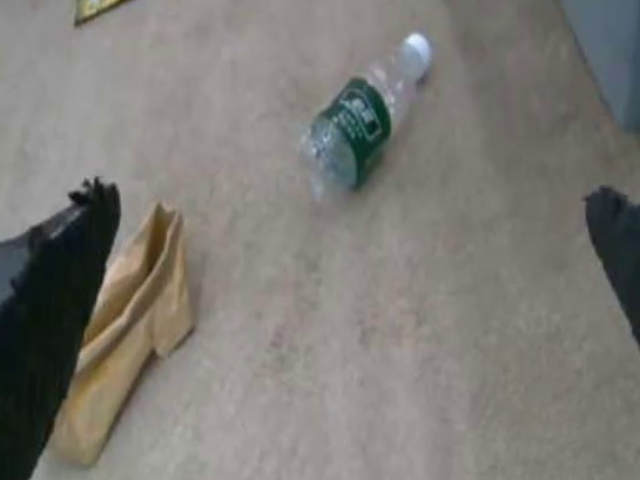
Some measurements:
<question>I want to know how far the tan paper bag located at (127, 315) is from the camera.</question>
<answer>approx. 49.4cm</answer>
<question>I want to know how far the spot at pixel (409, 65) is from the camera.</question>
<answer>approx. 59.2cm</answer>
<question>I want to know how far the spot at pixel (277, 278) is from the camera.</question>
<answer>approx. 53.1cm</answer>
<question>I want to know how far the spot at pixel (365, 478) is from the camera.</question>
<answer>approx. 41.8cm</answer>
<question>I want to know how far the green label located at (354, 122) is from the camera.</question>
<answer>approx. 52.6cm</answer>
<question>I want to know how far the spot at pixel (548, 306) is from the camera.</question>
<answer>approx. 44.8cm</answer>
